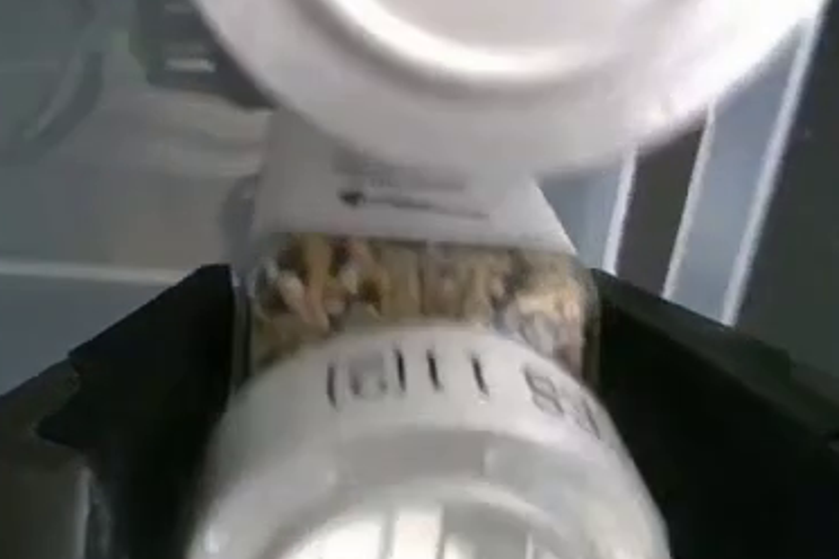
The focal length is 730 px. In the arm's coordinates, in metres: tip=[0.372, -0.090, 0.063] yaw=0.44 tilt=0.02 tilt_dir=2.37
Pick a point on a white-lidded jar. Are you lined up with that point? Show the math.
White-lidded jar: pixel (418, 294)
Spot straight below the gripper: (384, 163)
Offset right in the picture ≈ -0.001 m
Offset up in the picture ≈ 0.016 m, after correcting for the viewing angle (in raw pixels, the point is below the landing spot)
Picture right, in the arm's axes = (cos(yaw), sin(yaw)) = (cos(0.44), sin(0.44)) = (0.905, 0.426)
Picture up, in the arm's axes = (-sin(yaw), cos(yaw)) = (-0.426, 0.905)
Move = offset right × picture right + offset up × picture up = -0.001 × (0.905, 0.426) + 0.016 × (-0.426, 0.905) = (-0.008, 0.014) m
Target = tip + move = (0.372, -0.090) + (-0.008, 0.014) = (0.364, -0.076) m
Length of the move = √((-0.008)² + 0.014²) = 0.016 m
Lined up (within 0.02 m)? 0.016 < 0.02, so yes
